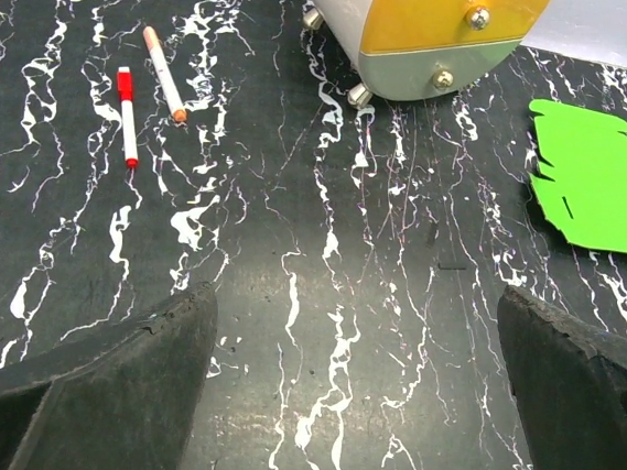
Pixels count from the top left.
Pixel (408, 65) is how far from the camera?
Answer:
about 0.466 m
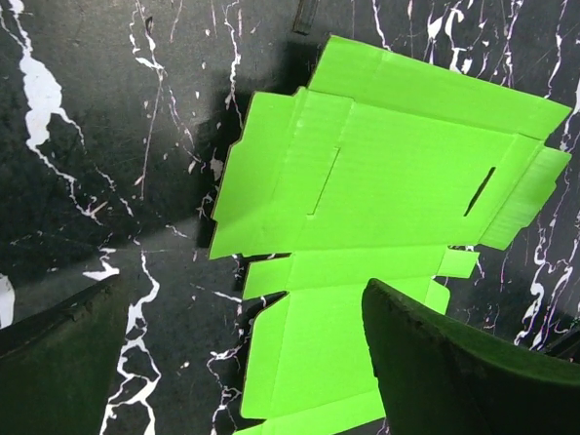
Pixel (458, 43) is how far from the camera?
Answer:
about 0.218 m
